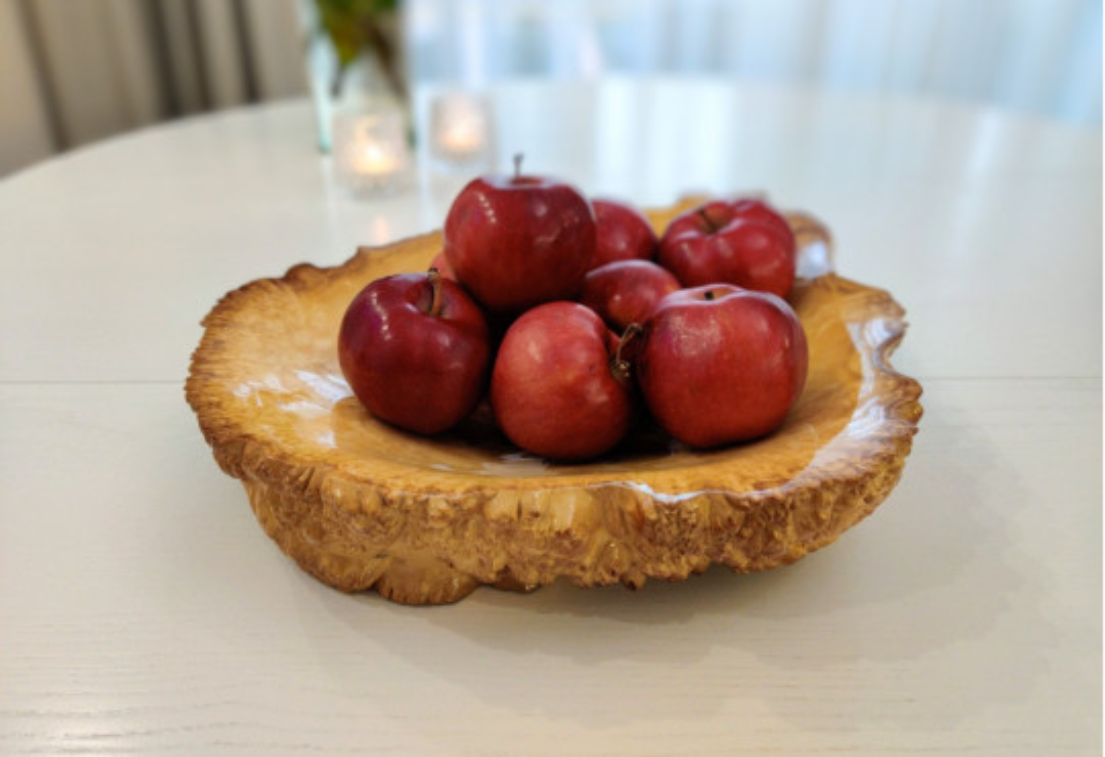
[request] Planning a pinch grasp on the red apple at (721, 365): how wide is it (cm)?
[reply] 7.3cm.
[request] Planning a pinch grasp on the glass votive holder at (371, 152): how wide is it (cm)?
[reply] 6.3cm.
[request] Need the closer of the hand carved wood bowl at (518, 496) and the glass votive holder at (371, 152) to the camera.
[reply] The hand carved wood bowl.
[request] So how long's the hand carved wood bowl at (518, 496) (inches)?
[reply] 11.6in.
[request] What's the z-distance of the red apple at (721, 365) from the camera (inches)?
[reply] 23.7in.
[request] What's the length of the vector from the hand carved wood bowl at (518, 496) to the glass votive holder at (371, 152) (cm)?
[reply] 61.4cm.
